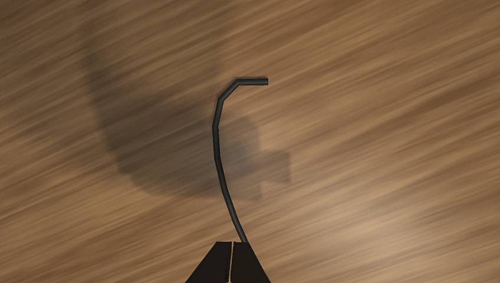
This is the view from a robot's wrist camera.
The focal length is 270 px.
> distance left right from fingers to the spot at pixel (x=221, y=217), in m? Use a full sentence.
With respect to the gripper tips, the lateral displacement of the spot at pixel (x=221, y=217) is 0.012 m left.
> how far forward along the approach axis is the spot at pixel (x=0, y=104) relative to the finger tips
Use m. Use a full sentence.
Counting only the direction the gripper points, the spot at pixel (x=0, y=104) is ahead of the jaw tips by 0.077 m.
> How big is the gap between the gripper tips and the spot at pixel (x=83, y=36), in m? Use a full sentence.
Distance from the claw tips to the spot at pixel (x=83, y=36) is estimated at 0.175 m.
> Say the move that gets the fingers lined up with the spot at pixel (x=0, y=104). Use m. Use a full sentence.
You point straight at the spot at pixel (x=0, y=104) after moving 0.178 m left and 0.059 m up.
